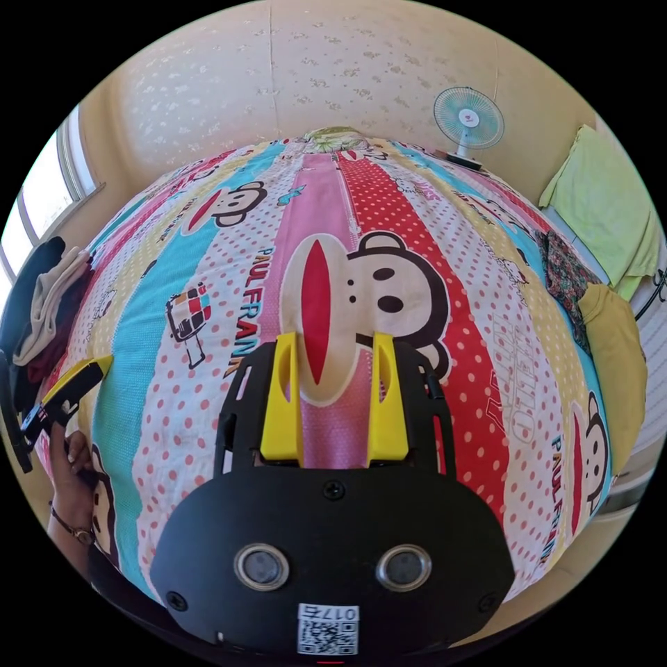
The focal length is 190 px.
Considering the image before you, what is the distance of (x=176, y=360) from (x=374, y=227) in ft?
0.997

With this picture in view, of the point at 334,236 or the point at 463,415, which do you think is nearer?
the point at 463,415

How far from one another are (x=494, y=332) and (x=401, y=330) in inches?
4.49

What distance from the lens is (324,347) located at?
166mm

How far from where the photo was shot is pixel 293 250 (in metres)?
0.233

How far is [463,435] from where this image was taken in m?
0.125

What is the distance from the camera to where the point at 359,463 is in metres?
0.120

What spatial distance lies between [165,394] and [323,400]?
15.3 cm

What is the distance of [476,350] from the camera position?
0.527 ft

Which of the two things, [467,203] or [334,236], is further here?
[467,203]

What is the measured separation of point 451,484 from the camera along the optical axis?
1.70 inches

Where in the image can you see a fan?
[468, 118]

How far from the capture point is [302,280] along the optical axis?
20.6 centimetres

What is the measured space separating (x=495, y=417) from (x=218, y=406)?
24.0cm

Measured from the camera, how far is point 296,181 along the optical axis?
14.45 inches

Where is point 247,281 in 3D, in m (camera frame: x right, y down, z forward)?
(-0.099, -0.071, 0.209)

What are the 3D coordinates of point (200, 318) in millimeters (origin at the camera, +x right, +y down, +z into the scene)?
(-145, -26, 185)

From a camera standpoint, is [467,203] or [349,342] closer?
[349,342]
